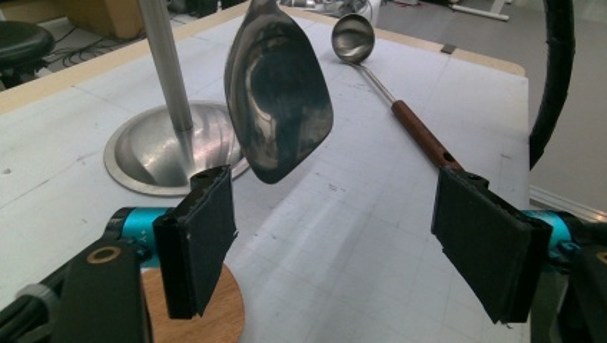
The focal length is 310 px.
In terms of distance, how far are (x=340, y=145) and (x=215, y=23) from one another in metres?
0.388

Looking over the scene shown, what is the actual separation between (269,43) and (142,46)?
42.6cm

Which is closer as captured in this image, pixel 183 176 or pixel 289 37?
pixel 289 37

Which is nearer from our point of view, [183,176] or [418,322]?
[418,322]

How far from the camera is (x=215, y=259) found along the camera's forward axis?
0.087 meters

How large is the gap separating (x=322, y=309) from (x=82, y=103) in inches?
13.53

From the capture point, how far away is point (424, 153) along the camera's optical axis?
0.325 meters

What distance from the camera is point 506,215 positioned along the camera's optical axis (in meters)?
0.072

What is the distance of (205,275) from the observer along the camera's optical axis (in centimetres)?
8.0

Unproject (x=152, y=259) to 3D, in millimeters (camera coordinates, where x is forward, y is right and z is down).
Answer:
(77, -38, 22)

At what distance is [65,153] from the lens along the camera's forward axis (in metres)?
0.289

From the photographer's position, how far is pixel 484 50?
212.3cm

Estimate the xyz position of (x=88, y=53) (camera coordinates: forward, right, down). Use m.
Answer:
(1.768, -1.238, -0.676)

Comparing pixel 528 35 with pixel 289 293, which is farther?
pixel 528 35

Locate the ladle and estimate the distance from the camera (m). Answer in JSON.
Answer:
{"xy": [352, 36], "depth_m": 0.454}

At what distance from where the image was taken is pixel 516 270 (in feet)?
0.222

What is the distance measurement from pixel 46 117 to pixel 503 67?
2.145ft

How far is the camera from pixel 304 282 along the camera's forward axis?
0.213 meters
